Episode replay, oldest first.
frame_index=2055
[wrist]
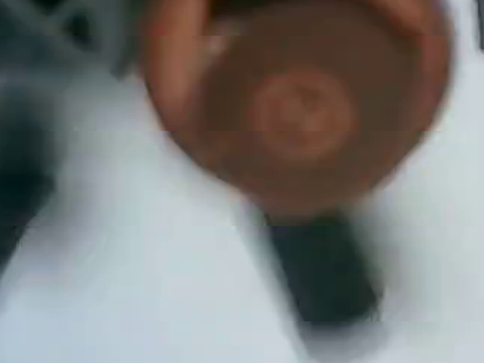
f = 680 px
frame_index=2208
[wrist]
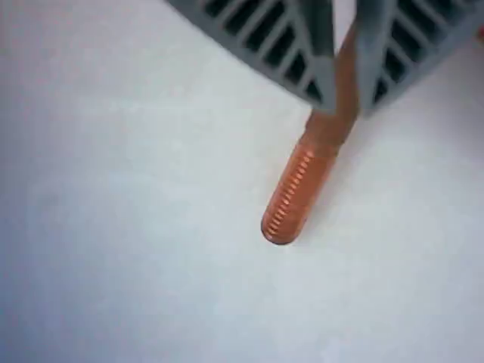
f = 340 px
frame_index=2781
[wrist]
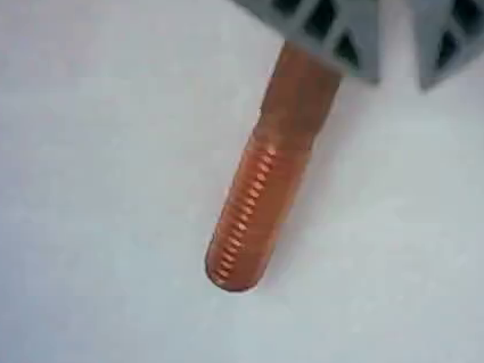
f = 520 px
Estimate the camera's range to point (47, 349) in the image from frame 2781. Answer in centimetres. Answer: 14.8
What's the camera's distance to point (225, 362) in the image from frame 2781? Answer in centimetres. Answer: 15.4
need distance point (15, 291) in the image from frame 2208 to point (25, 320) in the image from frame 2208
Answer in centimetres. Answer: 1.2
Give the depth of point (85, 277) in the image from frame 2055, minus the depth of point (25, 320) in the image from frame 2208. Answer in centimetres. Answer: 7.2
